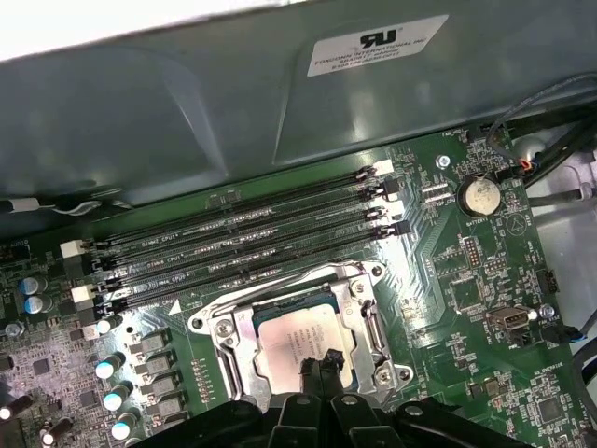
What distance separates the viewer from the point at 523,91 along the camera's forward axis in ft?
0.537

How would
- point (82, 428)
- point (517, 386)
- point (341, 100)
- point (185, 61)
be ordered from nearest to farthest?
point (185, 61) → point (341, 100) → point (82, 428) → point (517, 386)

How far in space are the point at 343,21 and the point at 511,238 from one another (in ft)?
0.588

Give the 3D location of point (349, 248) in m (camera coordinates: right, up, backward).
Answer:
(0.027, -0.010, -0.192)

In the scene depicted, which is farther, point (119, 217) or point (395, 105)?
point (119, 217)

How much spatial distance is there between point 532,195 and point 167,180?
0.687 ft

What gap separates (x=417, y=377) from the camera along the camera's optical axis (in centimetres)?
19.5

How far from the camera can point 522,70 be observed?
0.134 metres

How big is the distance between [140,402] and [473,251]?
0.620ft

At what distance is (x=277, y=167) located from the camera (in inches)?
7.37

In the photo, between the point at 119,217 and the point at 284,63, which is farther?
the point at 119,217

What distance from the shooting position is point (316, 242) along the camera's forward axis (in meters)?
0.190

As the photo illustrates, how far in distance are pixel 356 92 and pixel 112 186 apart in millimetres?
106

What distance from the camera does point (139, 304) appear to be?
7.09 inches

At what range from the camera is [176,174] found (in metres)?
0.158

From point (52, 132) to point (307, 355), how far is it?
142 mm

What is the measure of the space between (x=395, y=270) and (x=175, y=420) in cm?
13.3

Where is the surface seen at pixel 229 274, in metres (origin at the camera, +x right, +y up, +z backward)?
(-0.034, -0.023, -0.185)

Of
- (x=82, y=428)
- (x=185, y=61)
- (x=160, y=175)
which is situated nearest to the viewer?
(x=185, y=61)

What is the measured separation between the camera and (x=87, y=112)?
0.083 metres

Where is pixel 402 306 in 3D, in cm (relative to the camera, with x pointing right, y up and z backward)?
(5.6, -4.1, -19.6)

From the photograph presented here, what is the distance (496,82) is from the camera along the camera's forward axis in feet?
0.464

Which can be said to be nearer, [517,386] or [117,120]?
[117,120]
